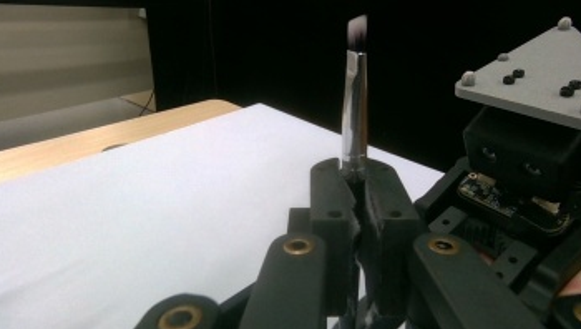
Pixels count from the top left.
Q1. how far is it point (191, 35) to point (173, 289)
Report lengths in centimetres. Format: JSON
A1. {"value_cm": 126.6}

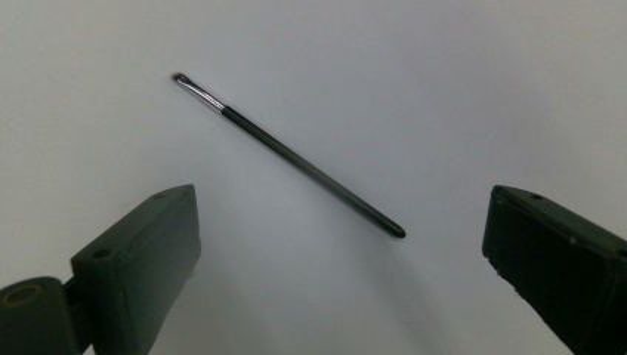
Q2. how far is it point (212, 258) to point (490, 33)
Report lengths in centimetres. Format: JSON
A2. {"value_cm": 20.2}

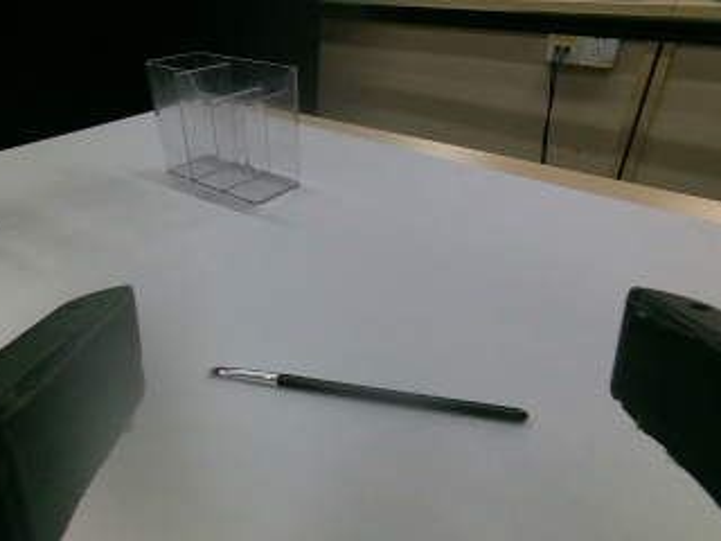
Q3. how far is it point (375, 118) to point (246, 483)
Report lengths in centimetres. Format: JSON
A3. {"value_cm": 166.2}

